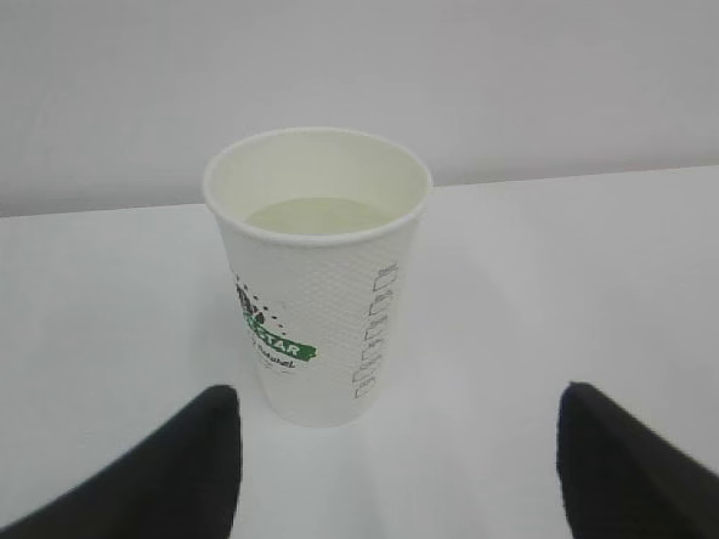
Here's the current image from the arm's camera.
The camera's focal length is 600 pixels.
[request] The gripper must shift which way to line up with the paper cup located at (318,273), left or right?
[reply] left
[request] how far do the fingers have to go forward to get to the paper cup located at (318,273)
Give it in inches. Number only.
[reply] 3.6
